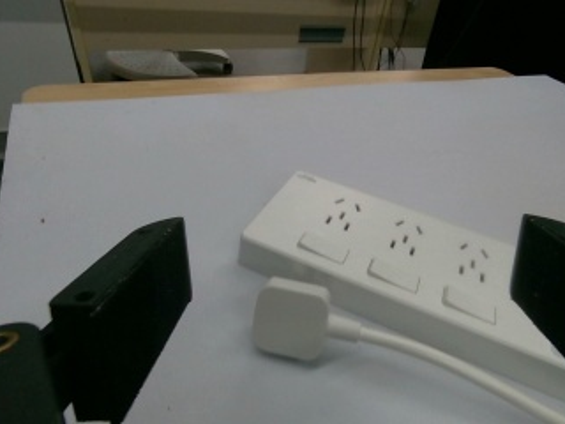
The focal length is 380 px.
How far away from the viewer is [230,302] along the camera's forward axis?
0.224m

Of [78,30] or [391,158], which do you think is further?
[78,30]

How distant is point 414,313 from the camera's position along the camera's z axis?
8.05 inches

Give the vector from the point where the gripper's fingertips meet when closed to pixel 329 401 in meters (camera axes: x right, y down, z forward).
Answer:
(0.005, 0.084, 0.070)

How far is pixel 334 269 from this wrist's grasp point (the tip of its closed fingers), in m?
0.109

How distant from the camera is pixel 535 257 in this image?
84 mm

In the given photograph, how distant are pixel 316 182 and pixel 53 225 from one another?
17.8 centimetres

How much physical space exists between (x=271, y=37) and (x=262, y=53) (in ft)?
1.966

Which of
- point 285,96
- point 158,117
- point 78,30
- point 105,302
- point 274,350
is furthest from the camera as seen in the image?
point 78,30

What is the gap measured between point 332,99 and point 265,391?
37.1 centimetres

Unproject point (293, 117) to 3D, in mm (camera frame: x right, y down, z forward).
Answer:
(13, -104, 422)

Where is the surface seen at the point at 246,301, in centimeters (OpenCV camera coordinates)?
(-2.1, 5.2, 22.5)

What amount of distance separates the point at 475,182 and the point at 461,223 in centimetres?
7.5

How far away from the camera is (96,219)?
267 millimetres

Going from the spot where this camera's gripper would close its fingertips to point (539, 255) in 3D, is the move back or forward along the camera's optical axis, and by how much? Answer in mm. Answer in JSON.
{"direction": "back", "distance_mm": 30}

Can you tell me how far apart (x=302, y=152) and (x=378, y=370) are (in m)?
0.220

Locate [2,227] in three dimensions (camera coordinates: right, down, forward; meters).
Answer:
(-0.177, 0.010, 0.254)

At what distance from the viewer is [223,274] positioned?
24.0 cm

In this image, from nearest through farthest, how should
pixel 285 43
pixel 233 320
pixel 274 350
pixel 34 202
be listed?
pixel 274 350, pixel 233 320, pixel 34 202, pixel 285 43

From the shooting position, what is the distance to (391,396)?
18.7cm

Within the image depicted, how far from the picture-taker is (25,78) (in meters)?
1.345

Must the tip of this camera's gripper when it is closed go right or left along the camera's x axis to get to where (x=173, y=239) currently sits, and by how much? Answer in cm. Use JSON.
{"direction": "left", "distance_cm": 4.3}

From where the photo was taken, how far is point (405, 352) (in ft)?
0.616

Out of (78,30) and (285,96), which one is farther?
(78,30)

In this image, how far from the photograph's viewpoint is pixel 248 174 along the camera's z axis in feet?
1.076

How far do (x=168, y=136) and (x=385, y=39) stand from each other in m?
1.741

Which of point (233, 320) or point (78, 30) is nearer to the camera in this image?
point (233, 320)
